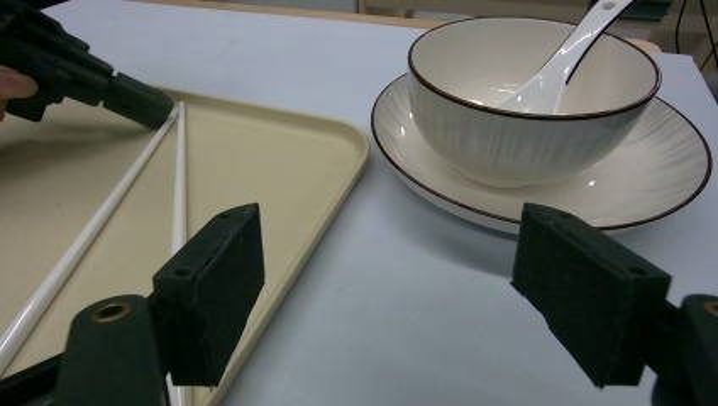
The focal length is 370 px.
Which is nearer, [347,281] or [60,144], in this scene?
[347,281]

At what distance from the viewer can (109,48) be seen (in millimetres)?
406

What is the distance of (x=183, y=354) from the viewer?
2.70 inches

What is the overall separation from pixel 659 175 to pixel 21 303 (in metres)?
0.33

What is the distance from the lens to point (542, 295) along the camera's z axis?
0.09 metres

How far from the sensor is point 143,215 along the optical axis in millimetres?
208

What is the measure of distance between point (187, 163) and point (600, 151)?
0.23 meters

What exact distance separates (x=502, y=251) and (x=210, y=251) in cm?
14.9

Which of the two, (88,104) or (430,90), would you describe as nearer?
(430,90)

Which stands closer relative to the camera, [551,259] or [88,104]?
[551,259]

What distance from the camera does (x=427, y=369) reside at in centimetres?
14.2

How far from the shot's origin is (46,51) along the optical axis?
23.6 centimetres

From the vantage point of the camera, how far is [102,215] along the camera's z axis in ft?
0.68

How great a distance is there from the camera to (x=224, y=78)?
33.8cm

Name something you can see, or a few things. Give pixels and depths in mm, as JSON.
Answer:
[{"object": "white bowl", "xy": [524, 146], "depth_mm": 152}, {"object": "plate", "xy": [644, 181], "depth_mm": 199}, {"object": "spoon", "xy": [563, 65], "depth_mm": 197}]

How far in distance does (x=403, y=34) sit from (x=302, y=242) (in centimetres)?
30.3

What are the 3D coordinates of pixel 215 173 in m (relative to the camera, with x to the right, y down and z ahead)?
(-0.090, -0.019, 0.233)

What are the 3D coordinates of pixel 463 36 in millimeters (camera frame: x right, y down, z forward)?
(62, -99, 215)
